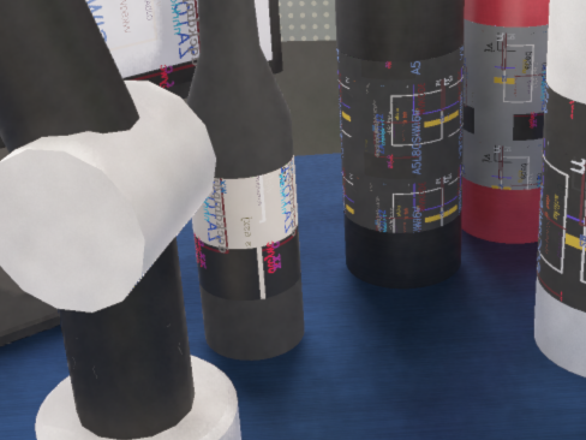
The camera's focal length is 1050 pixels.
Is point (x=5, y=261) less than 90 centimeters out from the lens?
yes

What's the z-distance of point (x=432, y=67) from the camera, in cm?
around 60.5 centimeters

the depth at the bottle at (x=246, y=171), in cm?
around 55.2 centimeters

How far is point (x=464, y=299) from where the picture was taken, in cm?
around 65.2 centimeters

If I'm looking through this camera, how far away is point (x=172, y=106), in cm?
around 47.0 centimeters

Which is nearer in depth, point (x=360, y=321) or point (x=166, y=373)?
point (x=166, y=373)

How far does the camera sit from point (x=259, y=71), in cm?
around 54.6 centimeters

